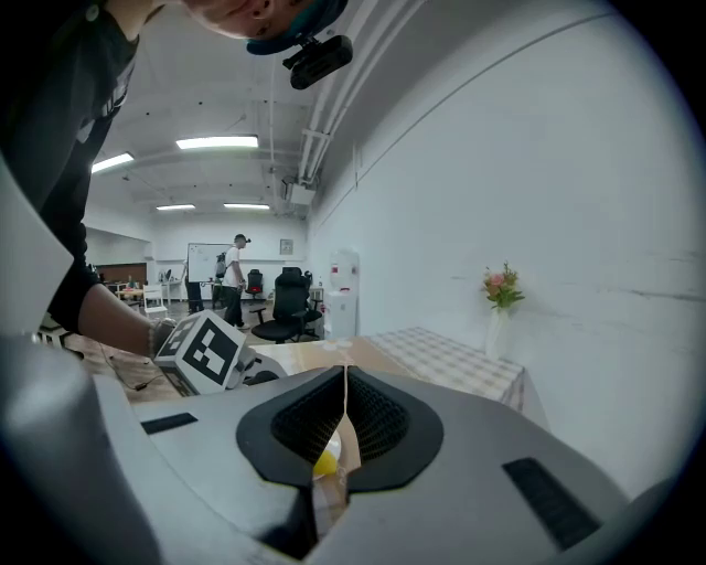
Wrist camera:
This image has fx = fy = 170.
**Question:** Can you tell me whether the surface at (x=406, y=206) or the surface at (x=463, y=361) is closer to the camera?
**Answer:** surface at (x=463, y=361)

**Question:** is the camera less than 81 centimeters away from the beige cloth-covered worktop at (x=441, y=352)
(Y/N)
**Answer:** Y

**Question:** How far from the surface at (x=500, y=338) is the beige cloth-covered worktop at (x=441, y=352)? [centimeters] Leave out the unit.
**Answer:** 24.2

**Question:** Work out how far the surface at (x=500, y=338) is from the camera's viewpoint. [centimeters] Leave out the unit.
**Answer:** 49.2

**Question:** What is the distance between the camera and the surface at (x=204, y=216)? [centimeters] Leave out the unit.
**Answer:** 410.6

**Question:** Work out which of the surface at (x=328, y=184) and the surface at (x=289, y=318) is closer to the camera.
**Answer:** surface at (x=289, y=318)

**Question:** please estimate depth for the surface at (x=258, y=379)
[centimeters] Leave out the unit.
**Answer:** 19.7

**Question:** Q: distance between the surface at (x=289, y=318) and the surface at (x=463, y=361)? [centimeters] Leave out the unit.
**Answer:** 188.7

